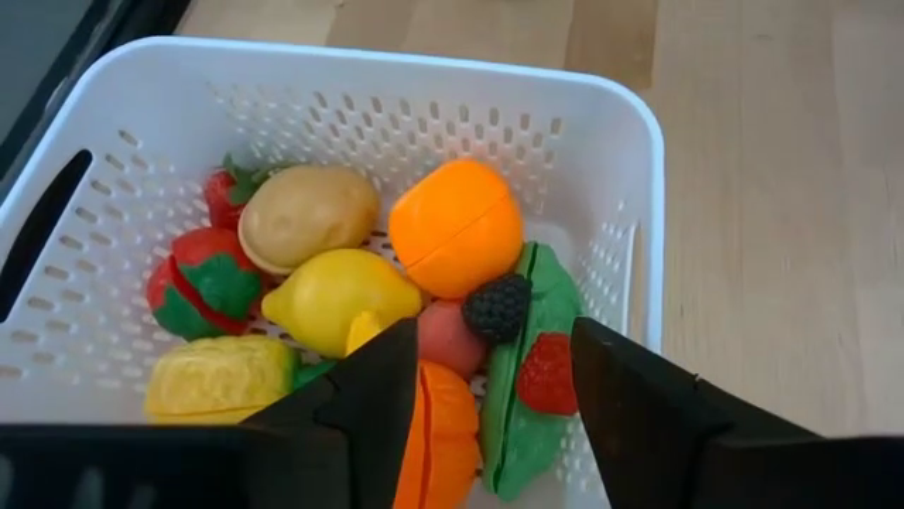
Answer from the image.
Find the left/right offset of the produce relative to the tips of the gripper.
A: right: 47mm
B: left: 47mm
B: left: 47mm
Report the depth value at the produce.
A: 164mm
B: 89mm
A: 164mm
